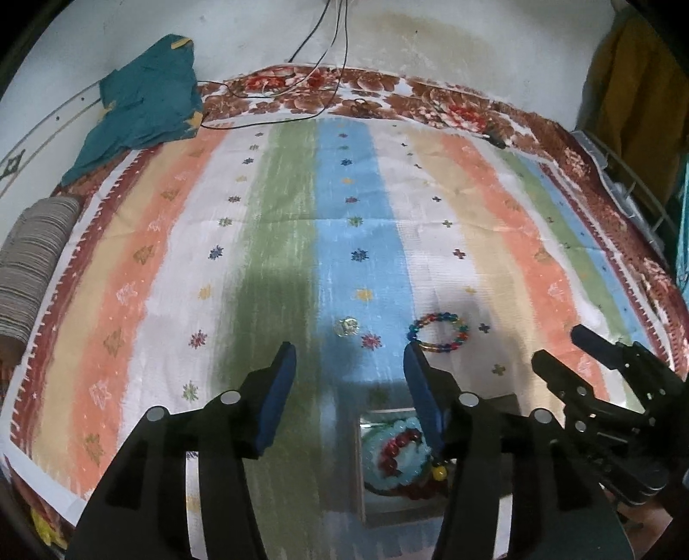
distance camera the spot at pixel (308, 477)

The camera is 7.3 in from the spot at pixel (308, 477).

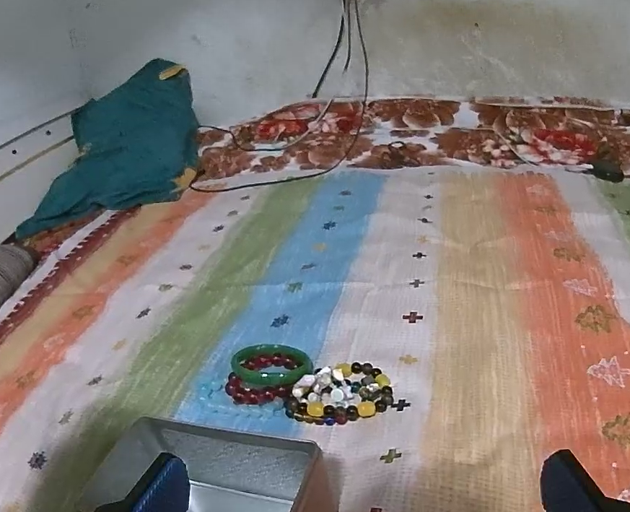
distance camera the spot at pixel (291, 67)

The camera is 45.0 in from the spot at pixel (291, 67).

